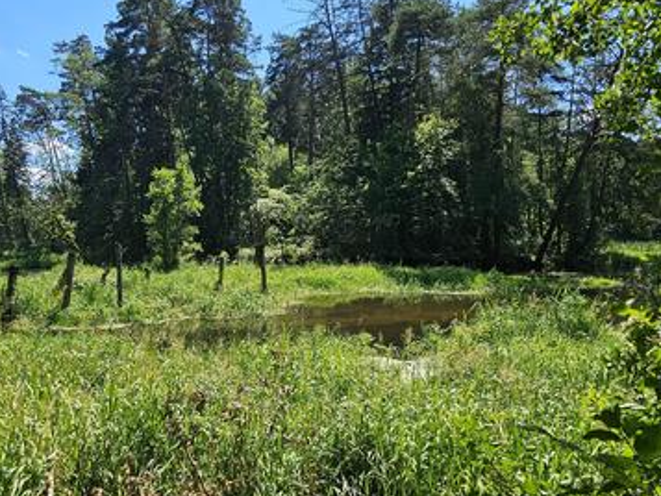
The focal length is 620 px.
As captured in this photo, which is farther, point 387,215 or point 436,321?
point 387,215

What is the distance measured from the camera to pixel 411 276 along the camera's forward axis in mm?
23053

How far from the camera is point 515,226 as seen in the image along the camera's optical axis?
28998mm

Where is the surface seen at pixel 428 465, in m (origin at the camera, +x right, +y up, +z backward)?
(0.72, -1.63, -4.71)

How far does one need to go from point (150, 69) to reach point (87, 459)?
35.7 meters

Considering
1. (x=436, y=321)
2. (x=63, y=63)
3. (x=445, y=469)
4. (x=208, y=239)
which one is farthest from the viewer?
(x=63, y=63)

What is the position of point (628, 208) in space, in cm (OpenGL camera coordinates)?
(1413, 190, -3104)

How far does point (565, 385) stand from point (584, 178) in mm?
24737

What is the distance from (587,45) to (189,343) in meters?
10.0

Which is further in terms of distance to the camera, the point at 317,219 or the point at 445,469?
the point at 317,219

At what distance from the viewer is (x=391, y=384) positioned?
691cm

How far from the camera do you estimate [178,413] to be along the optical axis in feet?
15.7

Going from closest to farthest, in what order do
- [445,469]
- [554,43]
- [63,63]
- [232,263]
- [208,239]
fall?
[554,43] < [445,469] < [232,263] < [208,239] < [63,63]

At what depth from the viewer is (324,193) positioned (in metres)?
31.2

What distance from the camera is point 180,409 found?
5.02 meters

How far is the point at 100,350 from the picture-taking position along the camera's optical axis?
8.58 metres

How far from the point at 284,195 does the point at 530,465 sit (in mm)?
31213

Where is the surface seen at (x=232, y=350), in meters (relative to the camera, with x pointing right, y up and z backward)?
(-1.52, -1.58, -9.42)

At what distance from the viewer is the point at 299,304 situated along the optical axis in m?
18.2

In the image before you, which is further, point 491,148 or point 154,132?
point 154,132

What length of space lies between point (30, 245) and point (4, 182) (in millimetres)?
11680

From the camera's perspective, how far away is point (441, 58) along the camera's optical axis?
32.0 m

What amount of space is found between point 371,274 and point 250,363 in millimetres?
15046
